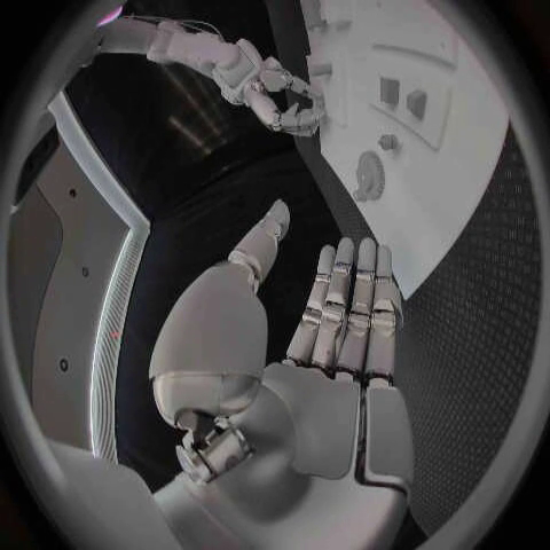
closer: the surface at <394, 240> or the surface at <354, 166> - The surface at <394, 240>
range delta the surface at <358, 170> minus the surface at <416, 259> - 5.3 cm
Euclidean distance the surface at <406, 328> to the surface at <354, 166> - 24.8 cm
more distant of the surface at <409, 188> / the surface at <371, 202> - The surface at <371, 202>
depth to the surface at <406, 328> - 20.4 cm
